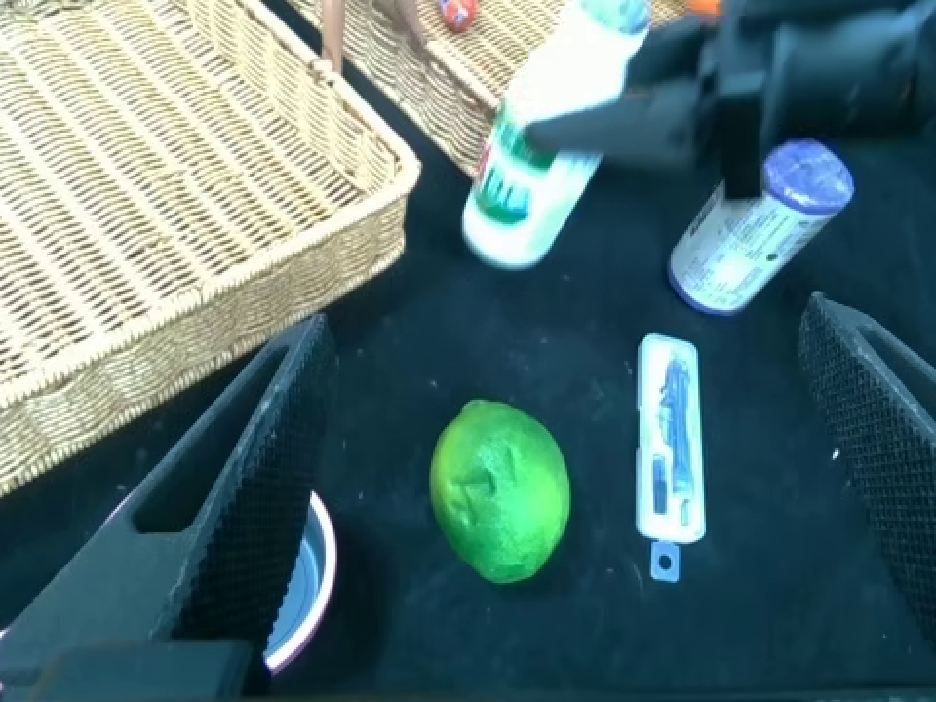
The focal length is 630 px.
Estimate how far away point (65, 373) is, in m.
0.246
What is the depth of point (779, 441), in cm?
39.6
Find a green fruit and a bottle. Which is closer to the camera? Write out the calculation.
Green fruit: pixel (500, 488), depth ~ 27.3 cm
Bottle: pixel (519, 211), depth ~ 30.4 cm
Comparison: 27.3 < 30.4
Closer to the camera: green fruit
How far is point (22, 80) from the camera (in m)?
0.375
